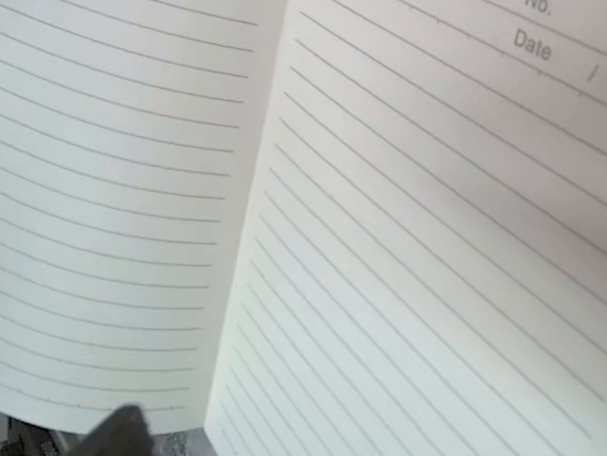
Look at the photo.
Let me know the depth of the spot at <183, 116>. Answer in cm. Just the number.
20.6

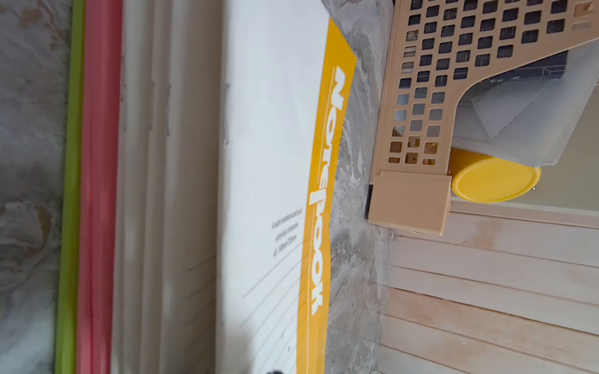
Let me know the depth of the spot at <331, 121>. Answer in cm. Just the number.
18.9

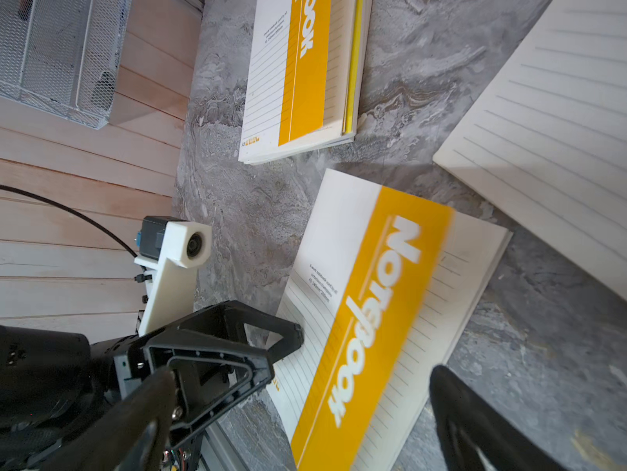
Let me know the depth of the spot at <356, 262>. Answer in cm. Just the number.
21.3

